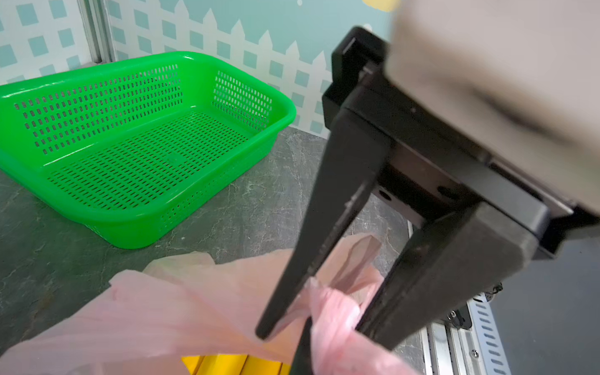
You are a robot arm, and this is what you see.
1. Estimate the camera's range to the point at (589, 327).
Its depth is about 42.4 centimeters.
2. Distance of the point at (199, 174) from the lens?
It's 34.5 centimeters away.
3. Is the point at (376, 348) more distant from the camera than 5 centimeters? (yes/no)
yes
4. Depth of the point at (432, 310) from the viewer?
The depth is 8.4 centimeters.
